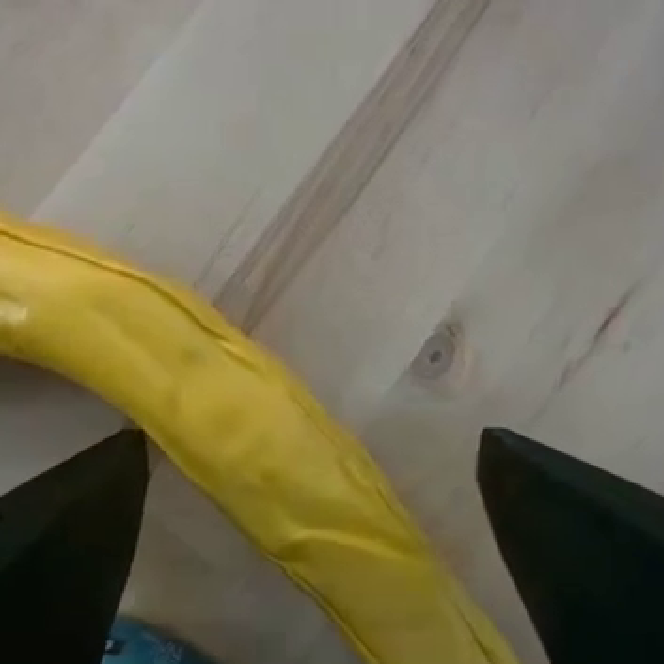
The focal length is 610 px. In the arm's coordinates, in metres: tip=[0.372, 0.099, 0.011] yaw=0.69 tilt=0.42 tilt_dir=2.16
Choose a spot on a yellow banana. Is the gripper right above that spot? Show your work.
Yellow banana: pixel (125, 384)
Going straight down, the gripper lands at: (317, 450)
Offset right in the image ~ -0.032 m
Offset up in the image ~ 0.011 m
Image right, in the arm's axes = (cos(yaw), sin(yaw)) = (cos(0.69), sin(0.69)) = (0.771, 0.637)
Image up, in the arm's axes = (-sin(yaw), cos(yaw)) = (-0.637, 0.771)
Move = offset right * image right + offset up * image up = -0.032 * (0.771, 0.637) + 0.011 * (-0.637, 0.771) = (-0.032, -0.012) m
Goal = tip + move = (0.372, 0.099) + (-0.032, -0.012) = (0.340, 0.087) m
Length of the move = sqrt((-0.032)**2 + (-0.012)**2) = 0.034 m
Lined up (within 0.02 m)? 0.034 >= 0.02, so no
